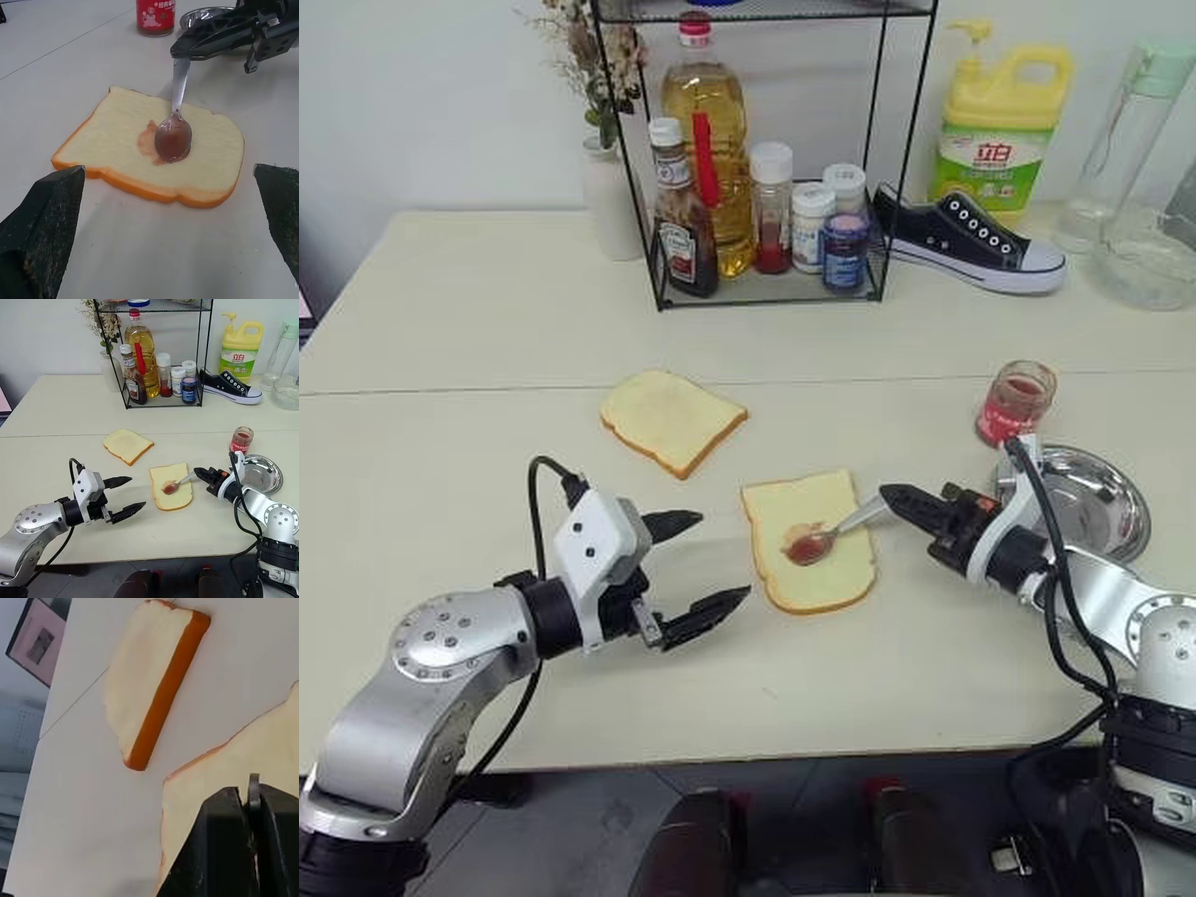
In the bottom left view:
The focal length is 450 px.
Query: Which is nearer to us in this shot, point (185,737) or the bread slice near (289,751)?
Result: Pretty sure it's the bread slice near (289,751).
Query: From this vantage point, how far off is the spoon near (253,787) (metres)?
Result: I'd estimate 0.091 metres.
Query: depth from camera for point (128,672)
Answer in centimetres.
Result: Its depth is about 35.7 centimetres.
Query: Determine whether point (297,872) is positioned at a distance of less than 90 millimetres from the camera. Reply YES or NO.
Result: YES.
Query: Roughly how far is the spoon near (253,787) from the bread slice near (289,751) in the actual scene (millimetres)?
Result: ~71 millimetres
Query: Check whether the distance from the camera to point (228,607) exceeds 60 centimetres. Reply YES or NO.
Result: NO.
